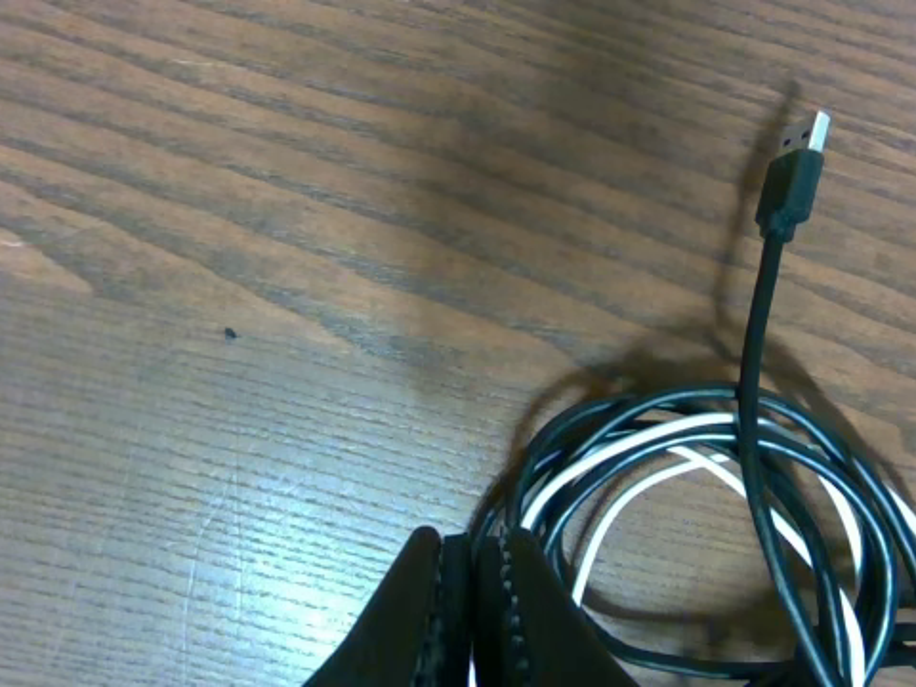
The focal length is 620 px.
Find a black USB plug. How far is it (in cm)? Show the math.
Pixel: (794, 170)
Endpoints: (767, 167), (817, 180)
Span in the image = √((817 − 767)² + (180 − 167)²) = 52 px
True span ≈ 1.3 cm
Depth = focal length × true span / span in the image = 620 × 1.3 / 52 = 15.5 cm
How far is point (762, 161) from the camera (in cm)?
17.9
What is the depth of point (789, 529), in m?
0.17
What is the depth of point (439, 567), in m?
0.08
